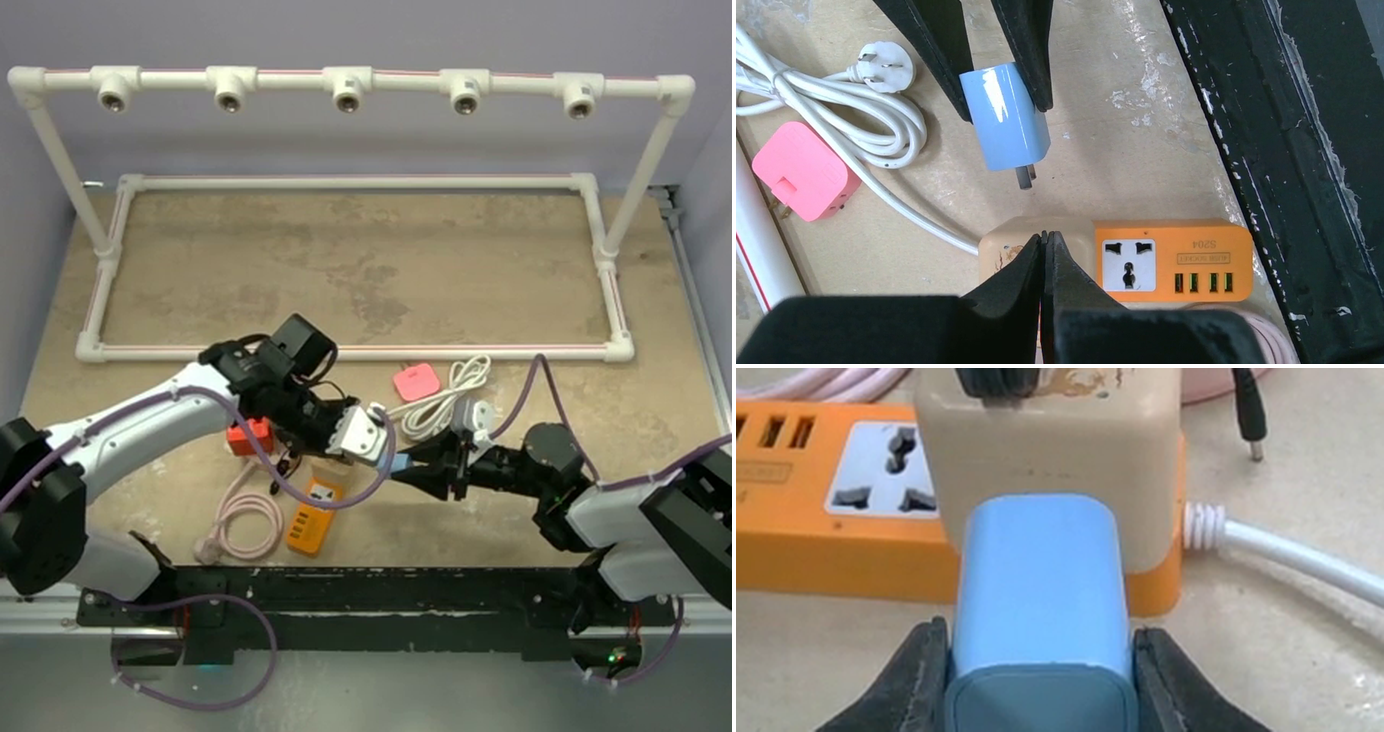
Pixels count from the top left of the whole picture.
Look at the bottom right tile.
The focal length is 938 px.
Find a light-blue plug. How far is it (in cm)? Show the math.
Position in the image: (1040, 675)
Edge pixels: (950, 678), (1133, 678)
Apparent size = 1133 - 950 = 183 px
Real size ≈ 2.5 cm
Depth = focal length × real size / apparent size = 938 × 2.5 / 183 = 12.8 cm
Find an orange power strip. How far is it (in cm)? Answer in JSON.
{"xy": [779, 485], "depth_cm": 26.3}
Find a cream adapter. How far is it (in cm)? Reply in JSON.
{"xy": [1053, 381], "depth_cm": 19.6}
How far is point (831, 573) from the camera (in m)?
0.264
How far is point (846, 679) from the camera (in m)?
0.103
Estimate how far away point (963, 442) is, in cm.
20.2
